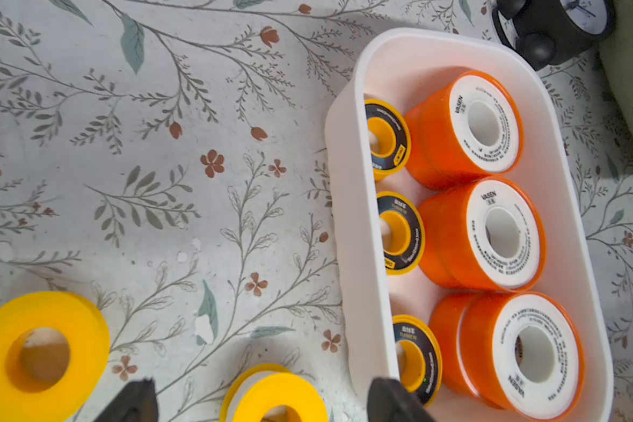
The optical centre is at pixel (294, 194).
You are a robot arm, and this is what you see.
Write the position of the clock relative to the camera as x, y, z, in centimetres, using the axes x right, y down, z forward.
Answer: (25.9, -15.4, 32.4)
